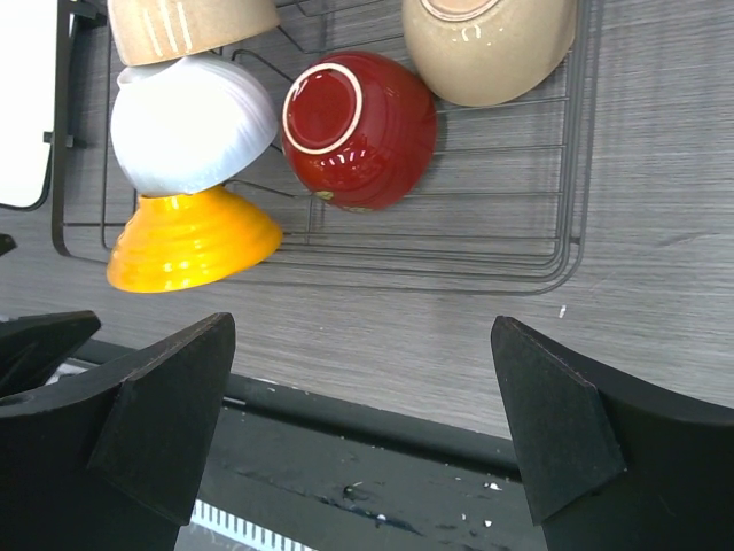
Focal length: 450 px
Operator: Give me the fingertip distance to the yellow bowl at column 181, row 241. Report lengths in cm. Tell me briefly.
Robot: Something like 18 cm.
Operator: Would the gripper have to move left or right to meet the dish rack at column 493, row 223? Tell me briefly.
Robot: Going by the photo, right.
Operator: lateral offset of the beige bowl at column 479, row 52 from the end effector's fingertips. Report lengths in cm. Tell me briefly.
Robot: Looks like 7 cm to the right.
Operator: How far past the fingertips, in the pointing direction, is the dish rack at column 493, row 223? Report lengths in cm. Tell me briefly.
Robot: About 15 cm, forward only.
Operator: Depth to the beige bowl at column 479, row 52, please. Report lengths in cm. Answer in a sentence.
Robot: The beige bowl at column 479, row 52 sits about 26 cm away.
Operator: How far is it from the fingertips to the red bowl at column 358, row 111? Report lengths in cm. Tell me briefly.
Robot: My estimate: 17 cm.
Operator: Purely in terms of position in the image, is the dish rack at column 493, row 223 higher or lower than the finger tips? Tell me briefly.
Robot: In the image, the dish rack at column 493, row 223 appears higher than the finger tips.
